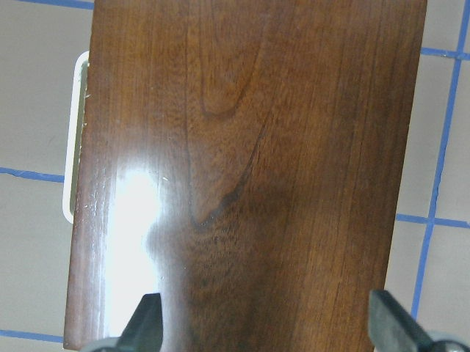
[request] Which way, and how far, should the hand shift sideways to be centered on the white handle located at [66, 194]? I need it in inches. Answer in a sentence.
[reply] Taken left-right from the claw, the white handle located at [66, 194] is located 7.5 inches left.
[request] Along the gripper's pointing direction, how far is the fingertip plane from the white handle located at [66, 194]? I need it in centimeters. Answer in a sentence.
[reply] The forward offset of the white handle located at [66, 194] from the gripper's fingertips along the gripper's axis is 19.2 centimeters.
